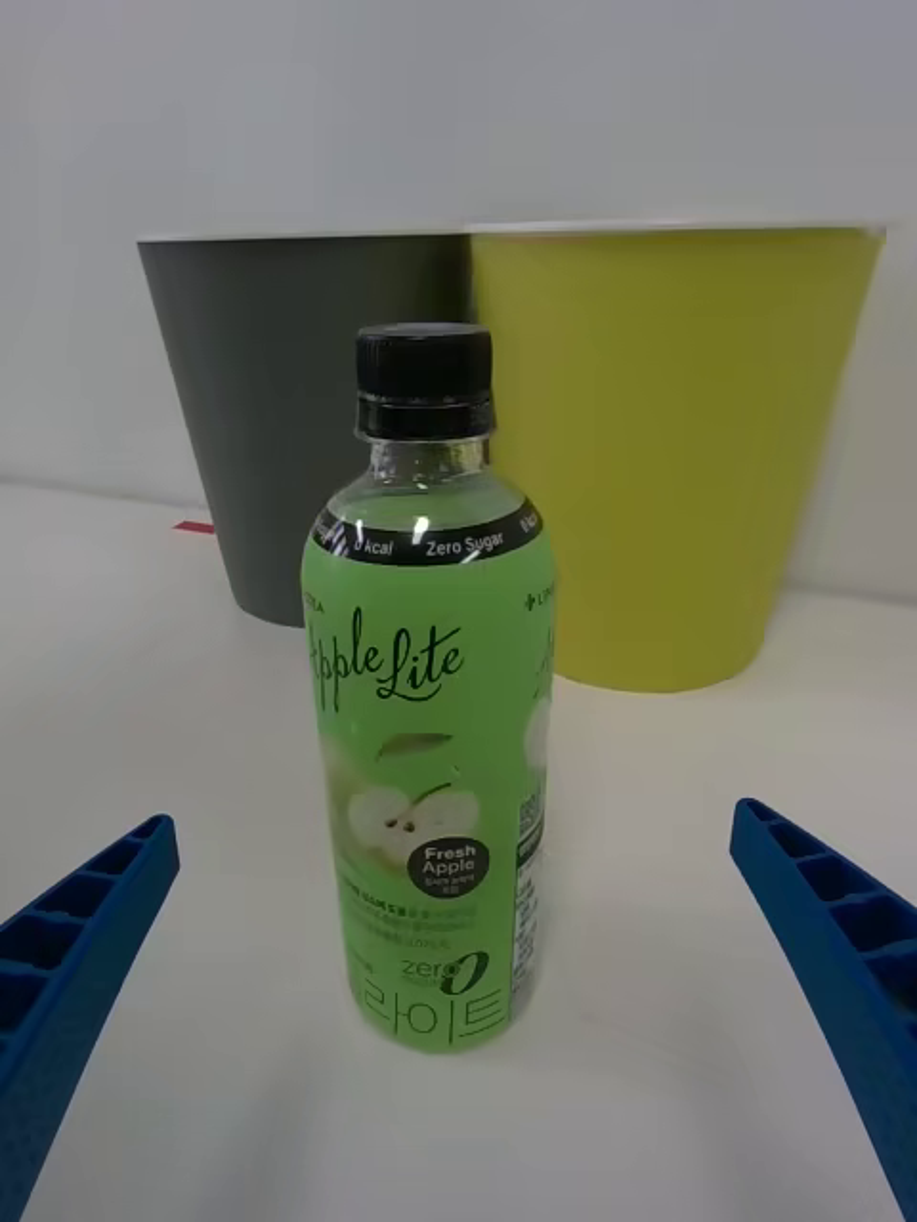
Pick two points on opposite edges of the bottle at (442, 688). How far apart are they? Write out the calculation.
True size ≈ 5.9 cm
Endpoints: (314, 688), (551, 688)
Size in the image = 551 - 314 = 237 px
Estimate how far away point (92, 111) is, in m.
0.570
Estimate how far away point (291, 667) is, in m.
0.445
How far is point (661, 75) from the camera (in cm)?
42.8
